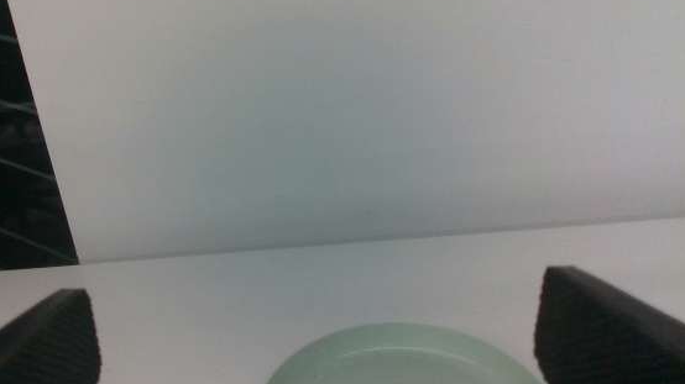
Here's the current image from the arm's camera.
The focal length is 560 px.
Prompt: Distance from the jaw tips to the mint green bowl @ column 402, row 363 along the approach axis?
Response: Approximately 228 millimeters.

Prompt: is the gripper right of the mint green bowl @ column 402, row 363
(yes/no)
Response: No.

